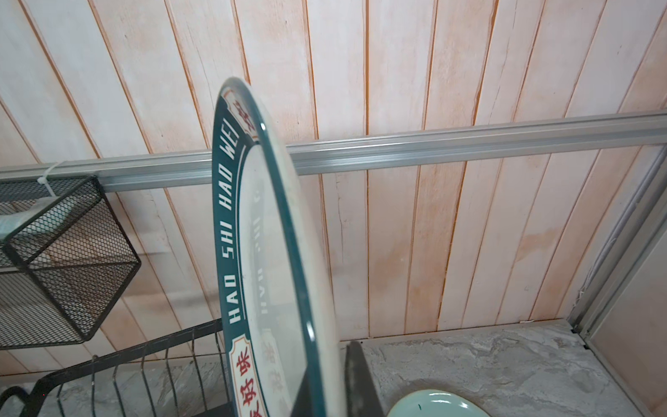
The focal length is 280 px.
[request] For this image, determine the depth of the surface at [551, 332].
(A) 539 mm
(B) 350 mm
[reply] A
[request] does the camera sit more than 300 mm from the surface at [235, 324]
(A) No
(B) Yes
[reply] A
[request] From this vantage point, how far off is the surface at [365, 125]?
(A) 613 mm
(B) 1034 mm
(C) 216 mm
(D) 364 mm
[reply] D
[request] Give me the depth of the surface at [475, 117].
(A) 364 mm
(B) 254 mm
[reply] A
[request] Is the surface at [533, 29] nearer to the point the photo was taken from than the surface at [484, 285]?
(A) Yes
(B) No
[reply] A
